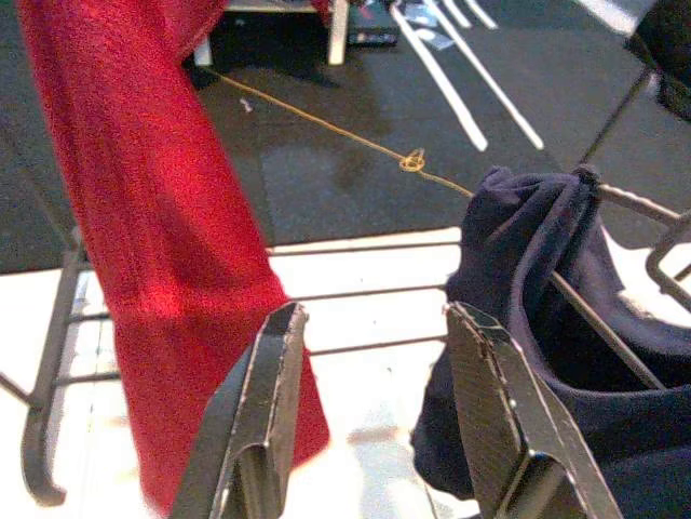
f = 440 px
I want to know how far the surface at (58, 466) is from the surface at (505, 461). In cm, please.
Approximately 86.4 cm
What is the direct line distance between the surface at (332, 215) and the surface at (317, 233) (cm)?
Approximately 6.9 cm
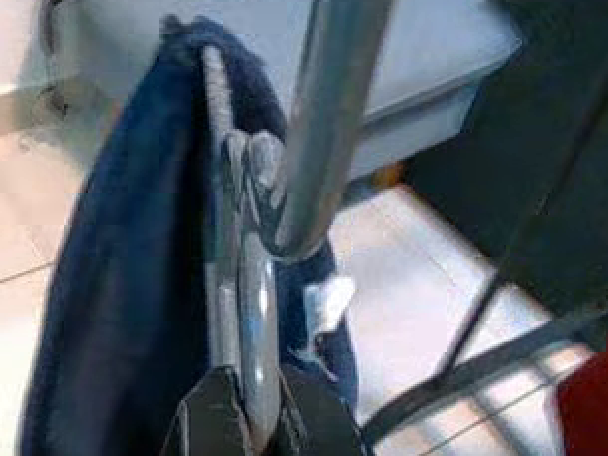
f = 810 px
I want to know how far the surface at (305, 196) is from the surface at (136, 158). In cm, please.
Approximately 7.5 cm
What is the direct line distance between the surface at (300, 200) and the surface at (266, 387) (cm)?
Approximately 2.0 cm
